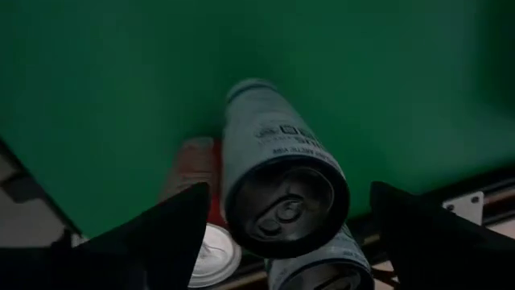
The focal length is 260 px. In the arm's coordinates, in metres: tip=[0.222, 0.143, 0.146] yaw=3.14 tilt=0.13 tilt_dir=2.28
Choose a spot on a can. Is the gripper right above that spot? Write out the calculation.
Can: at (285, 204)
Where the gripper would land: (285, 190)
Error right in the image ≈ -0.001 m
Error up in the image ≈ -0.004 m
Image right, in the arm's axes = (cos(yaw), sin(yaw)) = (cos(3.14), sin(3.14)) = (-1.000, 0.002)
Image up, in the arm's axes = (-sin(yaw), cos(yaw)) = (-0.002, -1.000)
Move = error right * image right + error up * image up = -0.001 * (-1.000, 0.002) + (-0.004) * (-0.002, -1.000) = (0.001, 0.004) m
New position = tip + move = (0.222, 0.143) + (0.001, 0.004) = (0.223, 0.147) m
Distance to move = sqrt(0.001^2 + 0.004^2) = 0.004 m
Lined up (within 0.02 m)? 0.004 < 0.02, so yes
